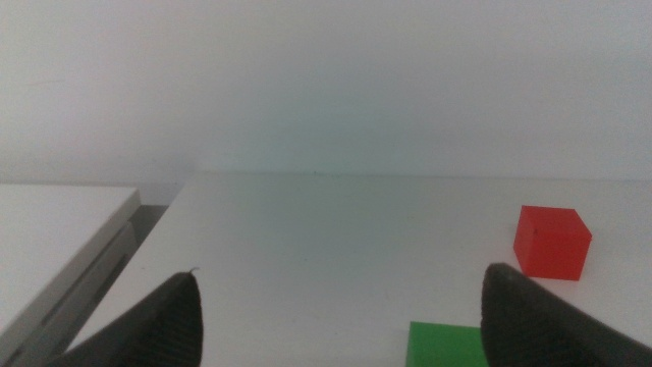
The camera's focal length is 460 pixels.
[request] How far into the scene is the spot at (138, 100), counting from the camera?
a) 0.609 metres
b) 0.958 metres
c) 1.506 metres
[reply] a
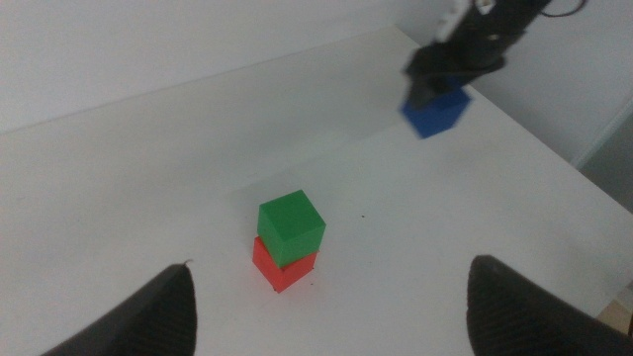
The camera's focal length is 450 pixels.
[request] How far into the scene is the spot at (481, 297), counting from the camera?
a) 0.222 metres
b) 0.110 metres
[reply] b
